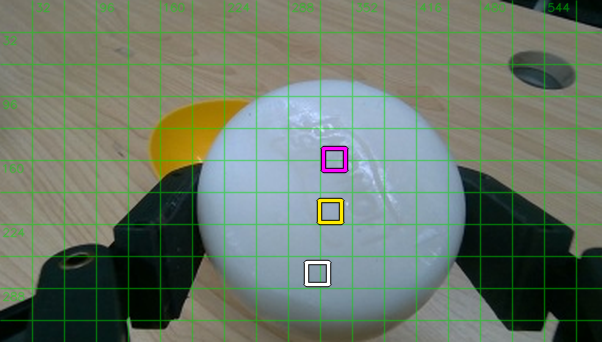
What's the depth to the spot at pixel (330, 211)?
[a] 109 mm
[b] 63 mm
b
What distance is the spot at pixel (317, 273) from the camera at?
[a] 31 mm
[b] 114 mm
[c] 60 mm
c
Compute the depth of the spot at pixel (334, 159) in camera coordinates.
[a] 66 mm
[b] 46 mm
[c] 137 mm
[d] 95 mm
a
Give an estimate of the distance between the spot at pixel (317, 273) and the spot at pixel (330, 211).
11 mm
